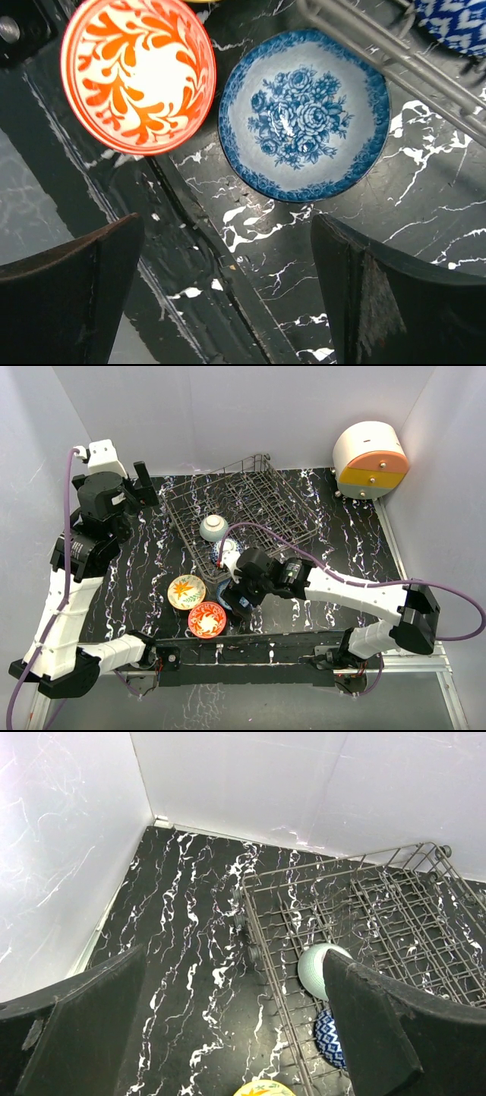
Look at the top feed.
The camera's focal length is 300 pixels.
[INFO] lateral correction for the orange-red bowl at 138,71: left
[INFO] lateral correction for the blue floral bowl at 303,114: right
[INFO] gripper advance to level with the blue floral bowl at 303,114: 120 mm
